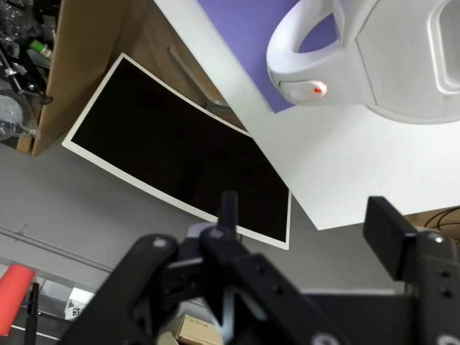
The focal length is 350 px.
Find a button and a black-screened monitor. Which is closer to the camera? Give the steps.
Button: pixel (299, 89), depth ≈ 23.6 cm
Black-screened monitor: pixel (179, 148), depth ≈ 111.1 cm
Depths: 23.6 < 111.1
Closer: button
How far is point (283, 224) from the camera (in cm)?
119.3
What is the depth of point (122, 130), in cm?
100.7
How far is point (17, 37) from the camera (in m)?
0.850
